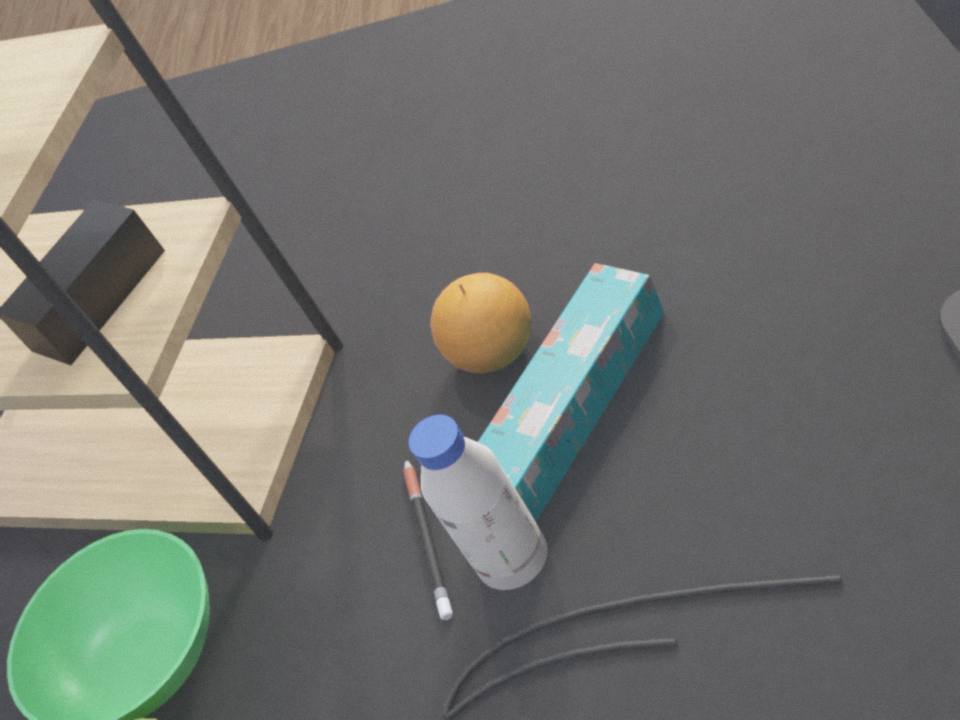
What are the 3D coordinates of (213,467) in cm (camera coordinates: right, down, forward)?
(-17.6, 7.1, 92.3)

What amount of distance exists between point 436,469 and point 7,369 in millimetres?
322

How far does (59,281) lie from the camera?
90.1 centimetres

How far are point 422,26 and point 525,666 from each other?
69.3 cm

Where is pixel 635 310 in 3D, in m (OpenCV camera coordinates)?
(0.106, -0.034, 0.950)

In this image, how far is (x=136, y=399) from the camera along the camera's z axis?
86.4 centimetres

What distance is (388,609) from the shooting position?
2.982 ft

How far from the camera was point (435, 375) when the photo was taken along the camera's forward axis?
1025mm

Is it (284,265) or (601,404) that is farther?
(284,265)

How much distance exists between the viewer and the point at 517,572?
87.3 centimetres

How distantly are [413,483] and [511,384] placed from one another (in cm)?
10.2

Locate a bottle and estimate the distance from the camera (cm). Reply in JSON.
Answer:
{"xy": [477, 504], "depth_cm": 81.8}

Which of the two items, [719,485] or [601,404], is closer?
[719,485]

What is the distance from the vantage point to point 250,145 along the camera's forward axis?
1.294 metres

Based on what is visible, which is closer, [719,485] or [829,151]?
[719,485]

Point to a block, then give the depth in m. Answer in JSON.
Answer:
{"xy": [88, 274], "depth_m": 0.904}

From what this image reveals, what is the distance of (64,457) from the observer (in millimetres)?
1091

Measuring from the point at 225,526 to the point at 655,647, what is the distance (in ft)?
1.102

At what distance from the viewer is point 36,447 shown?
3.643 ft
